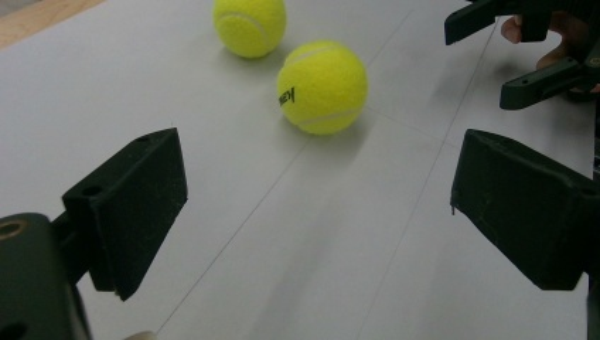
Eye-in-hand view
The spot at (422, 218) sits 0.21 m from the camera.
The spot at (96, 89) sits 0.26 m from the camera.
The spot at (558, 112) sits 0.28 m from the camera.
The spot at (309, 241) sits 0.19 m from the camera.
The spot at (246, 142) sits 0.24 m from the camera.
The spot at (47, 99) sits 0.25 m from the camera.
